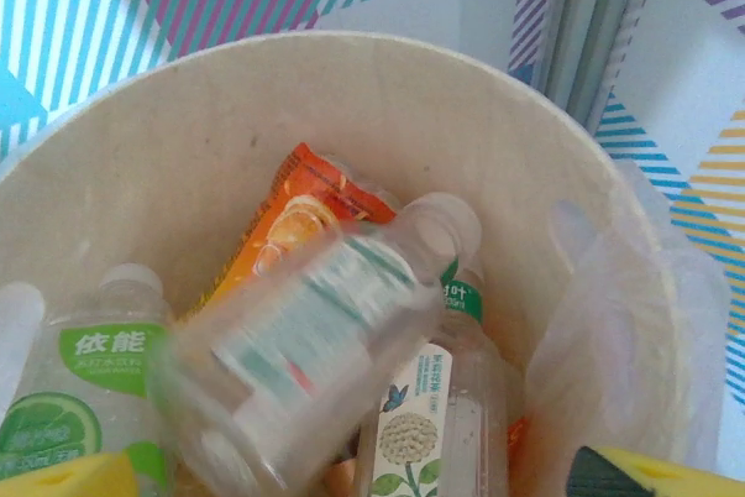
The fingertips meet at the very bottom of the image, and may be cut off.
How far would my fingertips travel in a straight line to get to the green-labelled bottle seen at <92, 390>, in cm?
around 12.4 cm
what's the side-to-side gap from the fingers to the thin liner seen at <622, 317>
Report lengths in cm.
8.4 cm to the right
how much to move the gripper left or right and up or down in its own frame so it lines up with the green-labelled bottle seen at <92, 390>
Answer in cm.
9.3 cm to the left and 3.7 cm down
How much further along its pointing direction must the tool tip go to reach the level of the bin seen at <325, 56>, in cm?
around 17.2 cm
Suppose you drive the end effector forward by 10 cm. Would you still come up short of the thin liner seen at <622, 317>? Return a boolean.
false
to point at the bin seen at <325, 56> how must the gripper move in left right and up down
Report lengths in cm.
1.1 cm to the left and 7.2 cm up
